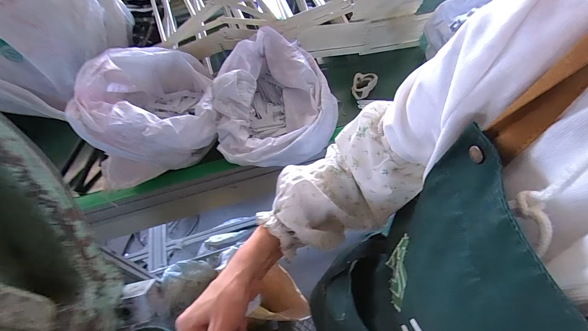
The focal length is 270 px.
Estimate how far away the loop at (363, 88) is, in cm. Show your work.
Edge pixels: (359, 72), (359, 100)
Real size ≈ 8.7 cm
Size in pixels = 100 - 72 = 28 px
Depth = focal length * real size / size in pixels = 270 * 8.7 / 28 = 83.9 cm
